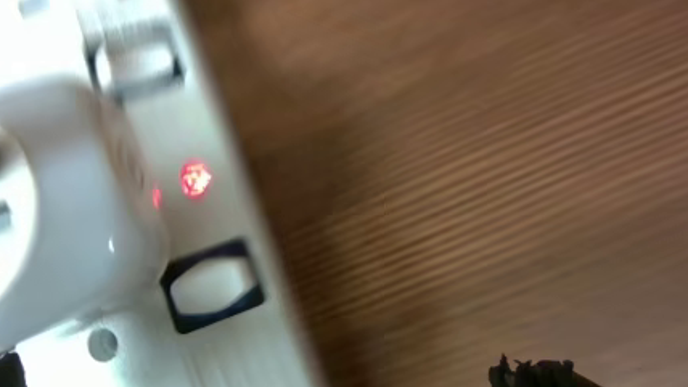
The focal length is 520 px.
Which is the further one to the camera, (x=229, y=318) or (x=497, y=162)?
(x=497, y=162)

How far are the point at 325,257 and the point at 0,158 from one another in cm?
7.7

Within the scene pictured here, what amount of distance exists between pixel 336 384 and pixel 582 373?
0.056m

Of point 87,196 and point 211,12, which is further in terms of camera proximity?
point 211,12

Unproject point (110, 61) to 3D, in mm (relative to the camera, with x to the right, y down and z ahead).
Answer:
(-53, -30, 113)

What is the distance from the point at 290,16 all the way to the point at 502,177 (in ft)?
0.224

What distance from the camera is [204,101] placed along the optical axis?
118 millimetres

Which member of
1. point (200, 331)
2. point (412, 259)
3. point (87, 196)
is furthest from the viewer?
point (412, 259)

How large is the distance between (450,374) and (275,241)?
5.3 cm

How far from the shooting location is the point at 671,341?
0.414 feet

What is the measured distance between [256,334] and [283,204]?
0.118ft

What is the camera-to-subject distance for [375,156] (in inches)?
5.27

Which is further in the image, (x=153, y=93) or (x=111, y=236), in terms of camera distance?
(x=153, y=93)

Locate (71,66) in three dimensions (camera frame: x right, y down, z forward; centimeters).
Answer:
(-6.3, -2.9, 11.3)

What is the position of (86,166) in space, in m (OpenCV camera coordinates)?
(-0.042, -0.004, 0.080)

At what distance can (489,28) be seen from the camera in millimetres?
136

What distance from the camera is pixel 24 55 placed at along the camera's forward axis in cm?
11.5

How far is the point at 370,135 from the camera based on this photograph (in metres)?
0.134

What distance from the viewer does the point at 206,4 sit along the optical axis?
5.51 inches

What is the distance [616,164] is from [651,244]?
20 millimetres

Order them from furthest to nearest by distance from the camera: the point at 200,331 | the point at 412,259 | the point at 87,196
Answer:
the point at 412,259, the point at 200,331, the point at 87,196

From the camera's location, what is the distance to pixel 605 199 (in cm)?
13.0

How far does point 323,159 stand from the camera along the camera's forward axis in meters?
0.134
